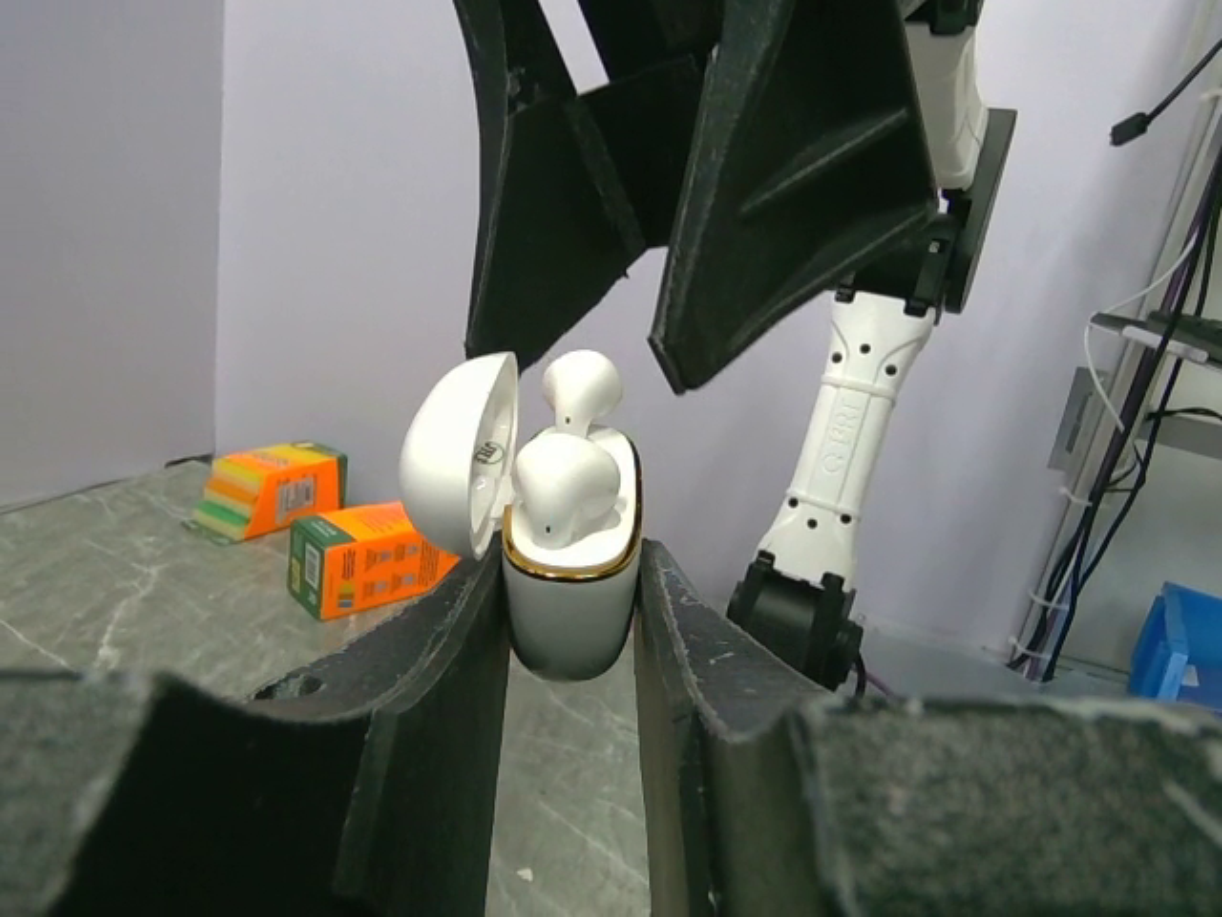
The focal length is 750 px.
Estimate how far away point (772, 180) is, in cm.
15.3
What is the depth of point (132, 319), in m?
0.847
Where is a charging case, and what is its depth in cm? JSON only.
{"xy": [569, 593], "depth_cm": 11.4}
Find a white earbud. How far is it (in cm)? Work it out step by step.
Position in the image: (583, 390)
Edge pixels: (548, 404), (620, 379)
Span in pixels = sqrt((620 - 548)^2 + (404 - 379)^2) = 76 px
Physical span ≈ 1.5 cm
Depth = focal length * physical span / span in pixels = 750 * 1.5 / 76 = 14.8 cm
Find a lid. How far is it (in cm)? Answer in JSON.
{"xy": [461, 438], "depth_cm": 12.3}
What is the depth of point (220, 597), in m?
0.650
